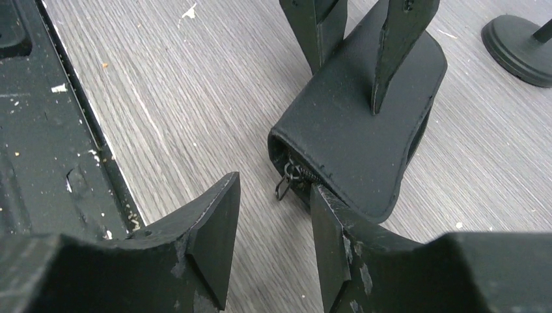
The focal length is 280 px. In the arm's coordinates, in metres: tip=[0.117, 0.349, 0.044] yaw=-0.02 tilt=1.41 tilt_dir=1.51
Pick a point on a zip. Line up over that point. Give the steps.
Zip: at (297, 175)
Going straight down, the gripper lands at: (260, 210)
Error right in the image: about 0.016 m
Error up in the image: about 0.012 m
Image right, in the arm's axes = (cos(yaw), sin(yaw)) = (cos(-0.02), sin(-0.02)) = (1.000, -0.020)
Image up, in the arm's axes = (-sin(yaw), cos(yaw)) = (0.020, 1.000)
Move = error right * image right + error up * image up = 0.016 * (1.000, -0.020) + 0.012 * (0.020, 1.000) = (0.016, 0.012) m
Target = tip + move = (0.117, 0.349) + (0.016, 0.012) = (0.133, 0.361) m
Distance to move = sqrt(0.016^2 + 0.012^2) = 0.02000 m
Lined up already (within 0.02 m)? 0.02000 >= 0.02, so no
